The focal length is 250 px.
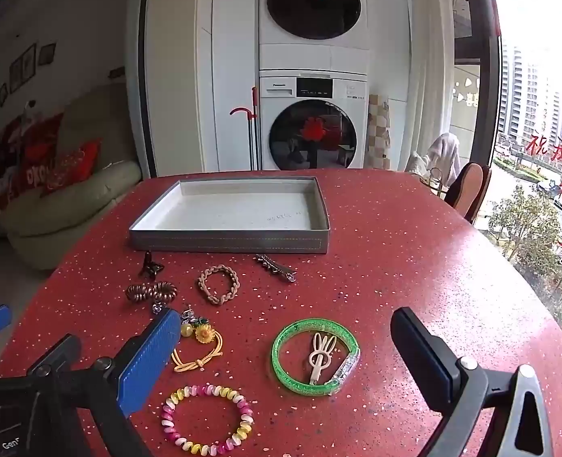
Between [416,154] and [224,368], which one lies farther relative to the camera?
[416,154]

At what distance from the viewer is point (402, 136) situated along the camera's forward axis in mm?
1441

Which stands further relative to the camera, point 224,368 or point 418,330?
point 224,368

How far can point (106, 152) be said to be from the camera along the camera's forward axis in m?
1.216

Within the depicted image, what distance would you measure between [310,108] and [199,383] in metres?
1.342

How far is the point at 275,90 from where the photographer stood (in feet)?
3.894

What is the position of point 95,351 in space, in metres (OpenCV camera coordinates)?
(-0.194, 0.125, 0.181)

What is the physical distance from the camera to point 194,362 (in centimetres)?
18.3

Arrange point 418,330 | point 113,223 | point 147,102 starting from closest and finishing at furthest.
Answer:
1. point 418,330
2. point 113,223
3. point 147,102

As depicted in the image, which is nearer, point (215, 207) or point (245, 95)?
point (215, 207)

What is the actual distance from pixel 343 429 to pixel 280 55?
1.425 m

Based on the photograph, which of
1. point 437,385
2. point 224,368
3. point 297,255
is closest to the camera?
point 437,385

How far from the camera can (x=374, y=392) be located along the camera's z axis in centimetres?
16.0

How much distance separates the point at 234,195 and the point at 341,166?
105.3 centimetres

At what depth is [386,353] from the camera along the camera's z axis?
7.56 inches

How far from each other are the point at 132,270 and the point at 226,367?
0.203 m

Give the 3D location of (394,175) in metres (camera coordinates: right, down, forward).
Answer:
(0.311, -0.149, 0.626)

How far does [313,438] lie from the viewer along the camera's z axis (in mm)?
131

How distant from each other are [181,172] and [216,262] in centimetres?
97.9

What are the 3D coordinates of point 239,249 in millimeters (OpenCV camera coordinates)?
(-55, 28, 328)

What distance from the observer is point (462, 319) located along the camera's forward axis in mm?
211

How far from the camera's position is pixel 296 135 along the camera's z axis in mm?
1315

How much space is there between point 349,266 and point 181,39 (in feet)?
3.777
